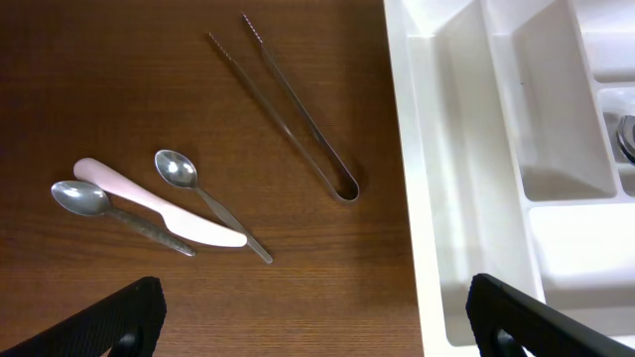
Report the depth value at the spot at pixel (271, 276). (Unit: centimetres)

28.2 centimetres

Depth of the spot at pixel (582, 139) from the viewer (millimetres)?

282 millimetres

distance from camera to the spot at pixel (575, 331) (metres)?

0.061 metres

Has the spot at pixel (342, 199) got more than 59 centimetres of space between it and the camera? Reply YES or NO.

NO

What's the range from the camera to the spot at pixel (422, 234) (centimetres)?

24.6 centimetres

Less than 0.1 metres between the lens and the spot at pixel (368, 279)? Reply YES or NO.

NO

